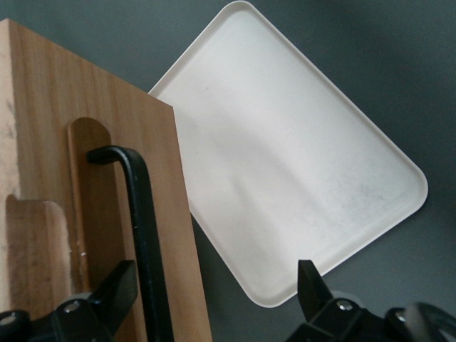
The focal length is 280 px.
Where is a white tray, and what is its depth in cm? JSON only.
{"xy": [295, 178], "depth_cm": 37.2}
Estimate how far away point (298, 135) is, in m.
0.372
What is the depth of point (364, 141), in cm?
34.0
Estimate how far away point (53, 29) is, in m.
0.579
